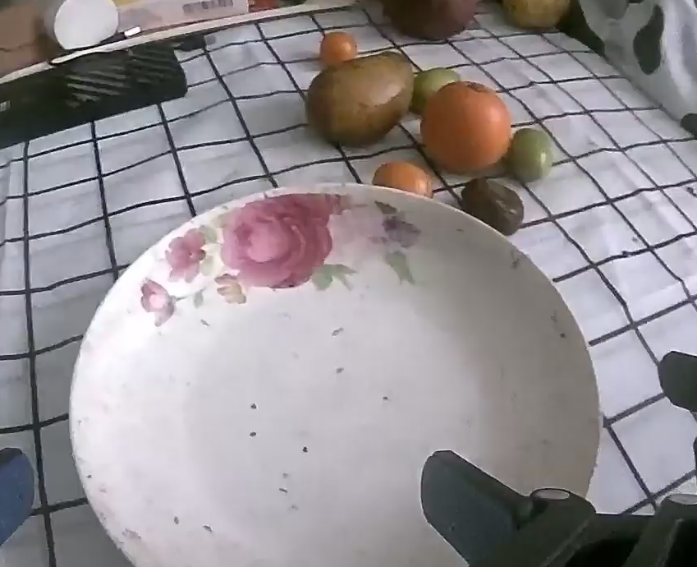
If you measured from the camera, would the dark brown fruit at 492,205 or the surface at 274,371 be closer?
The surface at 274,371 is closer to the camera.

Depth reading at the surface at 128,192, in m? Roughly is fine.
It's roughly 0.33 m from the lens.

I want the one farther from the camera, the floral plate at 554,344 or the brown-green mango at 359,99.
My answer is the brown-green mango.

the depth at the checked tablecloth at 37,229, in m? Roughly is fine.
Looks like 0.31 m.

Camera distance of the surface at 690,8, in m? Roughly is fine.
About 0.41 m.

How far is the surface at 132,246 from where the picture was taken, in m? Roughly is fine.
I'd say 0.30 m.

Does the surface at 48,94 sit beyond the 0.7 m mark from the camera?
nope

